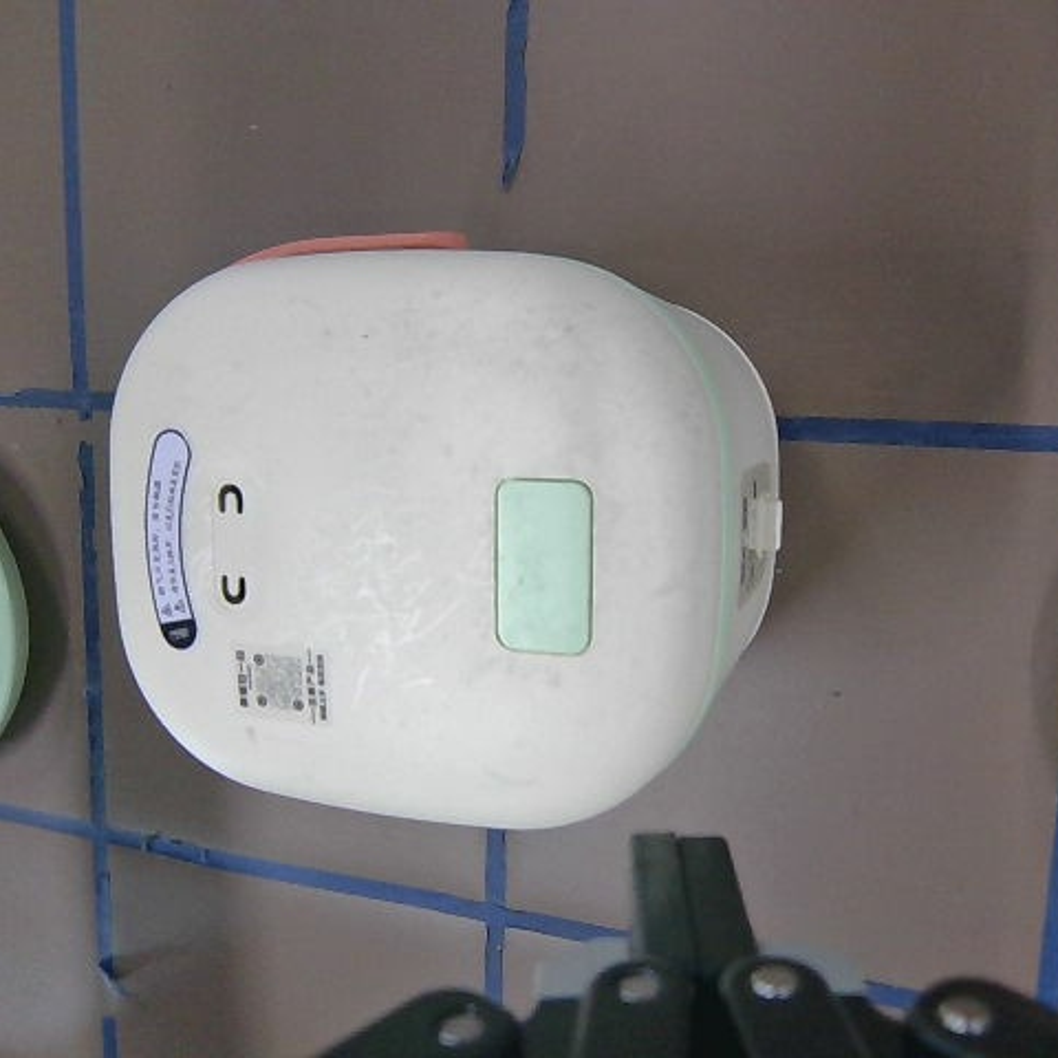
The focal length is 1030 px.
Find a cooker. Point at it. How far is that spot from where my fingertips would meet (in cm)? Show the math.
Where the fingertips would meet: pixel (677, 898), depth ≈ 16.0 cm
Cooker: pixel (446, 552), depth ≈ 26.9 cm
Forward = object depth - fingertip depth = 26.9 - 16.0 = 10.9 cm
Right of the fingertips ≈ -5.3 cm
Down from the fingertips ≈ -5.2 cm
Distance = √(forward² + right² + down²) = √(10.9² + (-5.3)² + (-5.2)²) = 13.2 cm
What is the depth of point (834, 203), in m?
0.406
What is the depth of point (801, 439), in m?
0.422
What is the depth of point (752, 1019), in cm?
10.8
